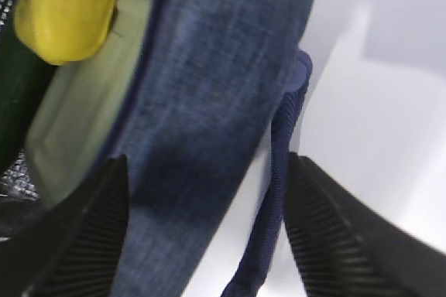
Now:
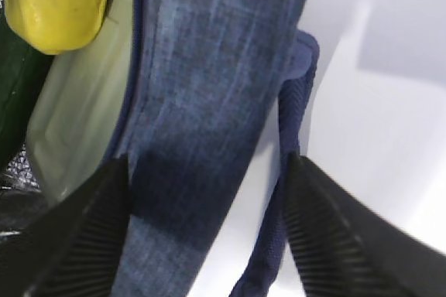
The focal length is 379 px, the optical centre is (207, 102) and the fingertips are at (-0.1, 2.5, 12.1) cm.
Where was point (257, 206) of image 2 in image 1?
[248, 213]
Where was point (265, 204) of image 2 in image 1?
[256, 210]
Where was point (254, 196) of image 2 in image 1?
[245, 203]
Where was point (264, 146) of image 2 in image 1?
[259, 153]
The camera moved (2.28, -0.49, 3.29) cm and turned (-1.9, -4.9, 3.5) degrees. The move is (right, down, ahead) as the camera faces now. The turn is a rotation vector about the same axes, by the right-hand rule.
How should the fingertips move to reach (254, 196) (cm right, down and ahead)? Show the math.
Same point in image 1: (245, 203)
Lens distortion: small
With the camera's turn undone = (245, 203) rotated by (1.9, 4.9, -3.5) degrees = (283, 187)
Shift in x = 283 − 254 = 29 px
Pixels from centre = 283 − 207 = 76 px
Depth = (focal length × move right − pixels from centre × move ahead) / shift = (379 × 2.28 − 76 × 3.29) / 29 = (864.12 − 250.04) / 29 = 614.08 / 29 = 21.2 cm
Right of the camera = (x − centre x) × depth / focal length = (254 − 207) × 21.2 / 379 = 2.6 cm
Down from the camera = (y − centre y) × depth / focal length = (196 − 102) × 21.2 / 379 = 5.3 cm
From the fingertips = (right, down, depth) − fingertips = (2.6, 5.3, 21.2) − (-0.1, 2.5, 12.1) = (2.7, 2.8, 9.1) cm
Would the fingertips close on that exact spot? no
